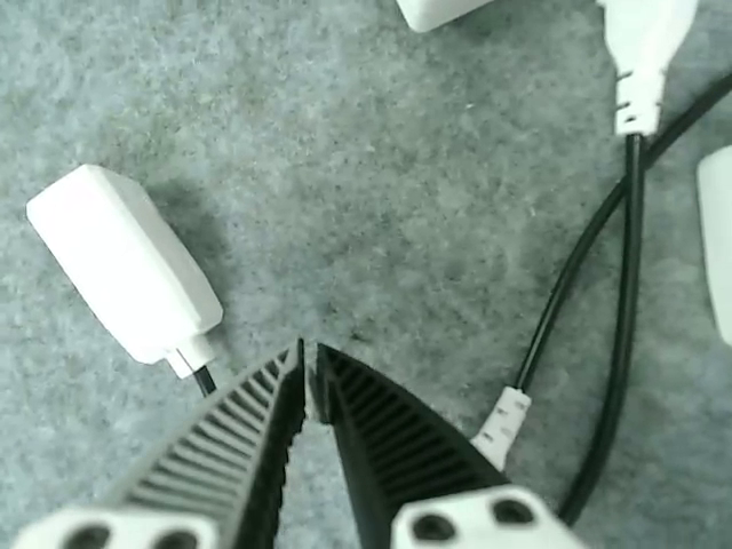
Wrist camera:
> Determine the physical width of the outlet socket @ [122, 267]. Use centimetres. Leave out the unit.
2.9
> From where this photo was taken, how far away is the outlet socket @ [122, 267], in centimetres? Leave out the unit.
12.5
